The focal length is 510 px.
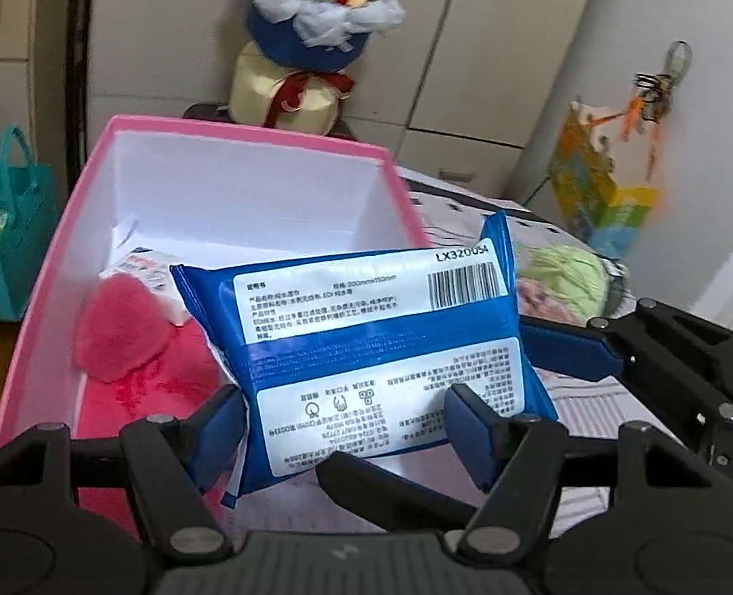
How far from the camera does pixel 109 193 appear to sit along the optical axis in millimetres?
323

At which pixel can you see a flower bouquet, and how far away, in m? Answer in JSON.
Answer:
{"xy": [316, 7], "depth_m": 0.632}

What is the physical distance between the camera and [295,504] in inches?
10.49

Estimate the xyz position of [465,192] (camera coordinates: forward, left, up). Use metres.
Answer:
(0.668, -0.135, 0.142)

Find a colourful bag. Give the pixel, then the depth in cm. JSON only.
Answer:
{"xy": [599, 183], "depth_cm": 84.1}

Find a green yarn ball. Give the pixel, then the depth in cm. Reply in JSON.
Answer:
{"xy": [567, 271], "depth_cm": 42.5}

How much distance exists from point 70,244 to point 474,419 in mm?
222

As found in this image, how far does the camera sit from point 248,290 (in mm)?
153

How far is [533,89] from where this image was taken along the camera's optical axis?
3.744ft

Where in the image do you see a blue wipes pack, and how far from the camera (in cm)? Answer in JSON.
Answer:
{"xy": [370, 346], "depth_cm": 15.8}

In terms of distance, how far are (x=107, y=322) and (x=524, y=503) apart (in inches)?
10.20

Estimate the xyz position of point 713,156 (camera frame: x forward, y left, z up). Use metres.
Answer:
(0.720, -0.620, 0.240)

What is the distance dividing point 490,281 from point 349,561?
0.414ft

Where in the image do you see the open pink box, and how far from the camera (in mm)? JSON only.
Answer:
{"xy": [227, 136], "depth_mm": 339}

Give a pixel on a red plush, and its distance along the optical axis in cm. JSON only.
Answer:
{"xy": [127, 325], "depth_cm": 26.7}

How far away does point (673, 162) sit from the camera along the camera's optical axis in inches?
31.98

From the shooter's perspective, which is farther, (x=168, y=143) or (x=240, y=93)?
(x=240, y=93)

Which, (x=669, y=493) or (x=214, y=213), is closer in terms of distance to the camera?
(x=669, y=493)

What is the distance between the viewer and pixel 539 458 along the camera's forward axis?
3.47 inches

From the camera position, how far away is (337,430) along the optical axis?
0.153 m

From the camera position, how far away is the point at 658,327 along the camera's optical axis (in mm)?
168

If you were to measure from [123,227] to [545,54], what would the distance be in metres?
1.088

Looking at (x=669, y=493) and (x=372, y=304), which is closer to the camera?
(x=669, y=493)
